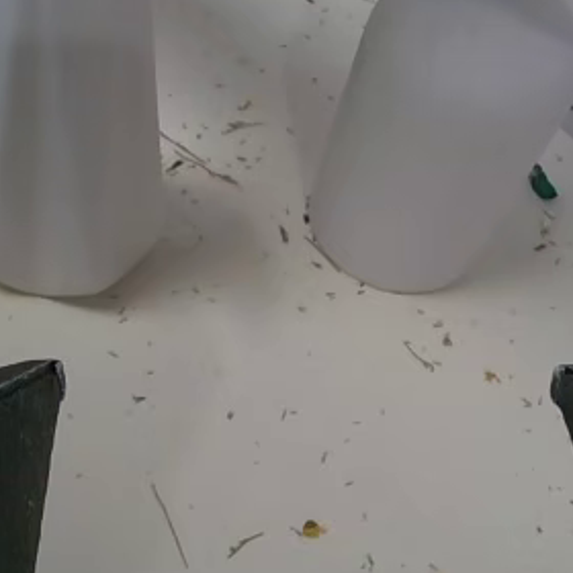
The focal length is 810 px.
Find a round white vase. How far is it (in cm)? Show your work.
Pixel: (461, 86)
Endpoints: (356, 56), (552, 135)
Size in pixels = √((552 - 356)² + (135 - 56)²) = 211 px
Actual size ≈ 7.3 cm
Depth = focal length × actual size / size in pixels = 810 × 7.3 / 211 = 28.0 cm
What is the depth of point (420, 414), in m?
0.305
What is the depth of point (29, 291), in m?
0.298
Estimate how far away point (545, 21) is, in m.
0.251
